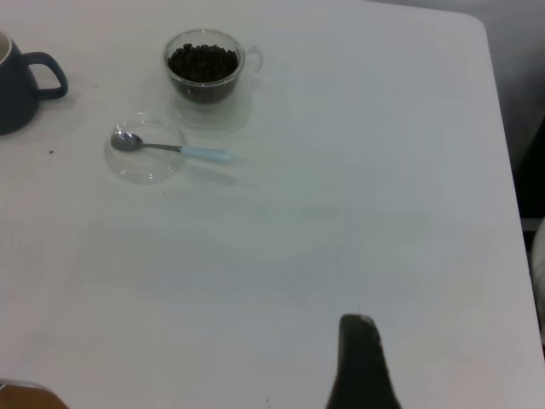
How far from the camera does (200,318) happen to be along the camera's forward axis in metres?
0.472

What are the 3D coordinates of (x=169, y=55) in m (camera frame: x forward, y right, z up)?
(0.562, -0.107, 0.165)

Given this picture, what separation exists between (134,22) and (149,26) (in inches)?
0.86

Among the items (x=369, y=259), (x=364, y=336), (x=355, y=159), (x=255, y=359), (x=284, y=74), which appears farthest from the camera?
(x=284, y=74)

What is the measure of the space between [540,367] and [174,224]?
363 mm

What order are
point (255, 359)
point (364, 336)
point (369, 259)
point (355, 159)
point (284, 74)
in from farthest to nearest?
point (284, 74), point (355, 159), point (369, 259), point (255, 359), point (364, 336)

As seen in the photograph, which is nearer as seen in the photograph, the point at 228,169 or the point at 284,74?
the point at 228,169

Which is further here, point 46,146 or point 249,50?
point 249,50

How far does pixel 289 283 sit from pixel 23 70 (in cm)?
34.7

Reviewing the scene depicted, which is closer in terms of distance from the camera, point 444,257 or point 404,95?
point 444,257

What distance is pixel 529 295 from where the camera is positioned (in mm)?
502

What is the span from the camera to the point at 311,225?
0.531 metres

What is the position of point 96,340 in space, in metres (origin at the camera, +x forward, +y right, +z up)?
(0.456, -0.150, -0.115)

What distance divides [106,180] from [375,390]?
496 millimetres

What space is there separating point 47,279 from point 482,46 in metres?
0.599

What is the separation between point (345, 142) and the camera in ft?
1.941

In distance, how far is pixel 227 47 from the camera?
1.885ft

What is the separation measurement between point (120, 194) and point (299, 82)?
258 mm

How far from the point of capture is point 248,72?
642 mm

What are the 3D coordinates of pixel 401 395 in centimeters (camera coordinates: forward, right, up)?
(44.5, 11.4, -15.9)

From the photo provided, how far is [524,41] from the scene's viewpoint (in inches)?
30.98

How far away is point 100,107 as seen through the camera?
0.598 meters

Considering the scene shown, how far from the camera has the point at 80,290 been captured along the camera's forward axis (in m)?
0.479
